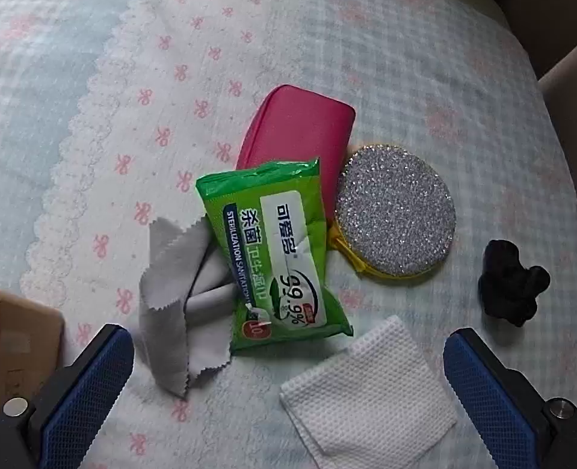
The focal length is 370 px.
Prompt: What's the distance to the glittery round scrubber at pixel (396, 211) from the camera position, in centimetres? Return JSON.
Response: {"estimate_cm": 27.0}

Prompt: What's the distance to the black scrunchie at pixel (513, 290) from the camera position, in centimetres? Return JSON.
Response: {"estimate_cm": 25.0}

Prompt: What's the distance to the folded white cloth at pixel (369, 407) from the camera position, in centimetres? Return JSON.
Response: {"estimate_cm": 23.7}

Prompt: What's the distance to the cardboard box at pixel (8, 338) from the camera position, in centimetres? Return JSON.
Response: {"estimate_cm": 12.9}

